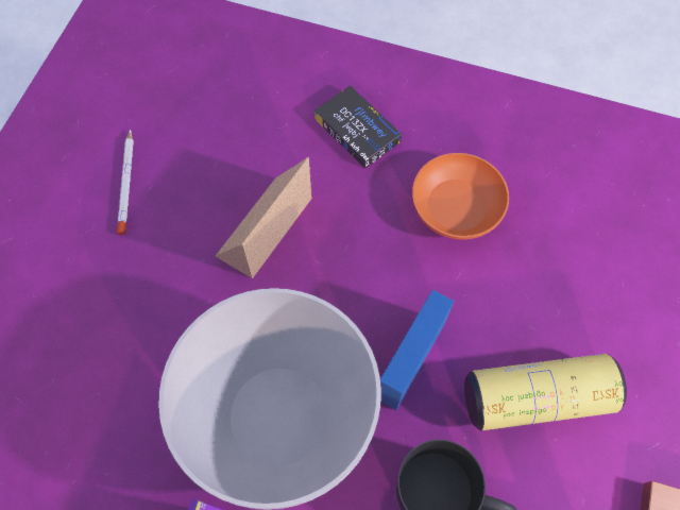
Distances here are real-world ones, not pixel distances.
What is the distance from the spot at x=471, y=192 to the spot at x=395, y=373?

24 centimeters.

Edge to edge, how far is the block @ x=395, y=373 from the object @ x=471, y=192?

8 centimeters.

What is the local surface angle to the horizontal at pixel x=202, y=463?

68°.

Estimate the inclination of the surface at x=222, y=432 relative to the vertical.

43°.

